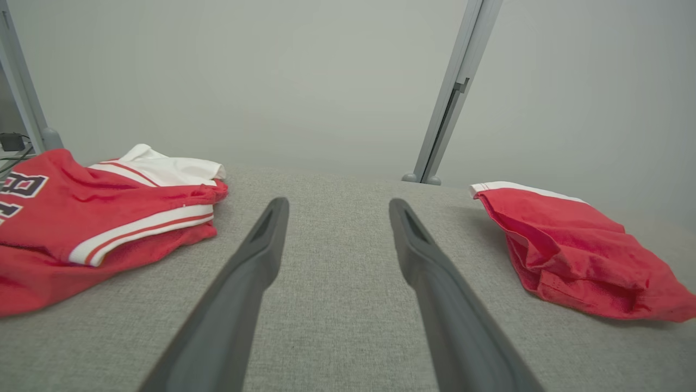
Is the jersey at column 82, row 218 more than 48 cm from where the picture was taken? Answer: nope
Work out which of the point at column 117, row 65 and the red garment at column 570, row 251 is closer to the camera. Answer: That's the red garment at column 570, row 251.
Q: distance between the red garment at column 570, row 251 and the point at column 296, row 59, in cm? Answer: About 56.9 cm apart.
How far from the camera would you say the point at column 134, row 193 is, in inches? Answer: Close to 9.0 in.
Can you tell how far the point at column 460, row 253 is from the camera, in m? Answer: It's 0.273 m away.
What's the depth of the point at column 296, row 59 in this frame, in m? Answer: About 0.571 m.
